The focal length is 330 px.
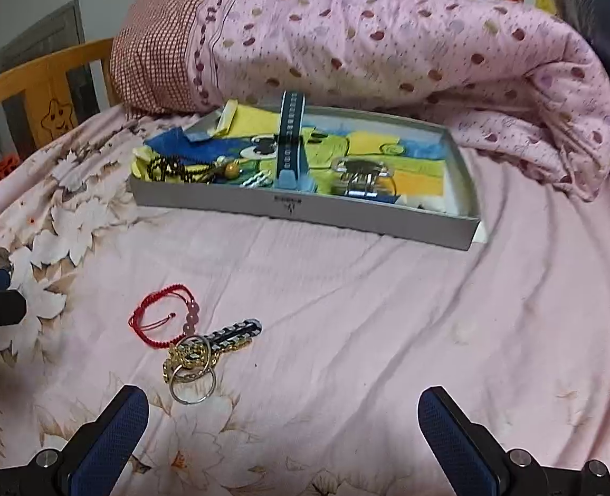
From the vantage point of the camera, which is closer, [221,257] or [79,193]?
[221,257]

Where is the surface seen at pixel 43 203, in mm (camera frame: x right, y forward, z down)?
(-341, 326, -74)

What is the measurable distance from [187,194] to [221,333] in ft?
0.521

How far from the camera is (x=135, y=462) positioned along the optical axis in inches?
4.83

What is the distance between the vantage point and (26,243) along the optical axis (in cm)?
27.4

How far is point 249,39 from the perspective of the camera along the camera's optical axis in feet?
1.365

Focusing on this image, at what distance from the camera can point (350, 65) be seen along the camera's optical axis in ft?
1.292

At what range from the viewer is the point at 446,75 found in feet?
1.199

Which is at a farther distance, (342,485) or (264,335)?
(264,335)

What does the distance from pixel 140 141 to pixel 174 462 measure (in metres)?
0.507

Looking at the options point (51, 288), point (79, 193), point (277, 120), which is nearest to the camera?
point (51, 288)

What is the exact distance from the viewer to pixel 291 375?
17.1cm

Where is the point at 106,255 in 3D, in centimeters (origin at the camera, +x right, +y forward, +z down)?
(-17.6, 25.1, 0.1)

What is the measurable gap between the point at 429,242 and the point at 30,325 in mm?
337

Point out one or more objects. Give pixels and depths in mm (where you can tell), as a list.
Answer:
- rolled pink spotted quilt (394, 39): 352 mm
- shallow grey tray (305, 208): 275 mm
- metal ring (192, 388)
- blue strap (290, 140): 266 mm
- red cord bracelet (162, 311)
- dark beaded strand (236, 333)

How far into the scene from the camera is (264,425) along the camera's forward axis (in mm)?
147

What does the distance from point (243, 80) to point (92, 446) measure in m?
0.505

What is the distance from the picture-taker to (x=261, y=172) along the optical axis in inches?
14.15
